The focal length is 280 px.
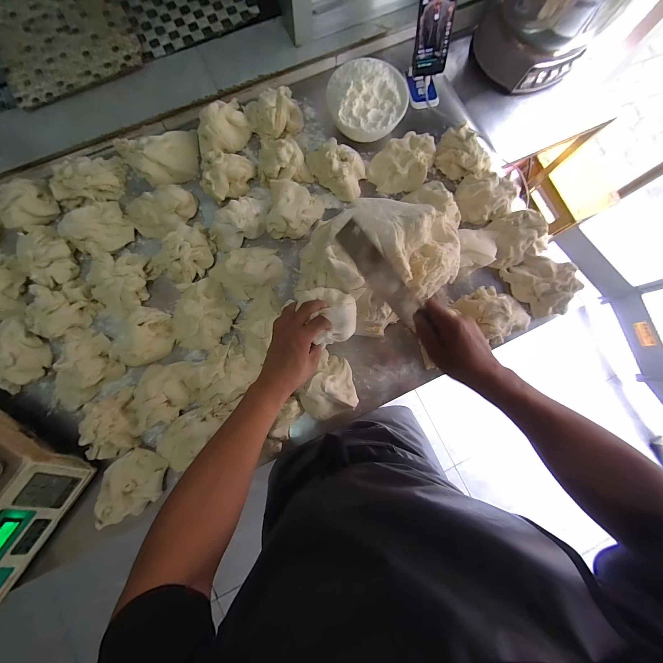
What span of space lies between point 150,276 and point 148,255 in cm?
5.1

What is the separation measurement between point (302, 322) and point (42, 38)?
899 mm

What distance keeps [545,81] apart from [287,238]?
30.41 inches

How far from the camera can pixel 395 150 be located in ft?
2.128

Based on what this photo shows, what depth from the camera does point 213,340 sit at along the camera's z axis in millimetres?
603

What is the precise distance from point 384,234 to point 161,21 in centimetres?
76.9

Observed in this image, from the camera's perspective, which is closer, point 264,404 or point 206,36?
point 264,404

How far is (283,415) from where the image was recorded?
0.543 metres

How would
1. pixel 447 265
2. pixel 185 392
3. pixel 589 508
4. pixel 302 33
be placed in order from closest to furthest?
pixel 589 508 → pixel 447 265 → pixel 185 392 → pixel 302 33

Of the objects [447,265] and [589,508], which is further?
[447,265]

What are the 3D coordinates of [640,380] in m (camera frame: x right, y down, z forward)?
(1.499, 0.240, 1.376)

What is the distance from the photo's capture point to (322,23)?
25.99 inches

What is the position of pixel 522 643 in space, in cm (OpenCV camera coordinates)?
(11.0, 18.0, 16.4)

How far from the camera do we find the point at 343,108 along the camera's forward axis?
0.598 m

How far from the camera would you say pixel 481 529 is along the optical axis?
23.8 centimetres

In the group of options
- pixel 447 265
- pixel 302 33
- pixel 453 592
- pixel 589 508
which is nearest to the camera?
pixel 453 592

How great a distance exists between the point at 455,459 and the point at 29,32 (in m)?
1.932

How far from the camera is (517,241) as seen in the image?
615 millimetres

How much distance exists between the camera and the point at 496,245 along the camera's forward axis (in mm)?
637

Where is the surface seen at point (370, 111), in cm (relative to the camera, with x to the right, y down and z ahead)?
(8.4, -47.7, 61.4)

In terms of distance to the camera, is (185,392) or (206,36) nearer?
(185,392)

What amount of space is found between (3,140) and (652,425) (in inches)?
103.29

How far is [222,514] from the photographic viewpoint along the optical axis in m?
0.299
